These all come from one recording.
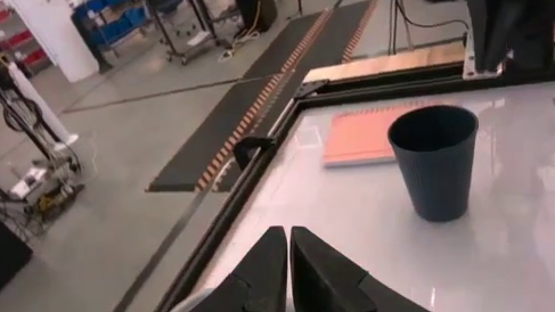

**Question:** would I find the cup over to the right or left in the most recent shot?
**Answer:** right

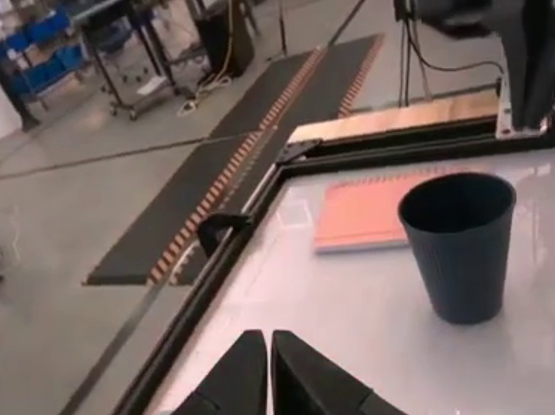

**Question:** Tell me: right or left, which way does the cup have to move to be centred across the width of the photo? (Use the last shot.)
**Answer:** left

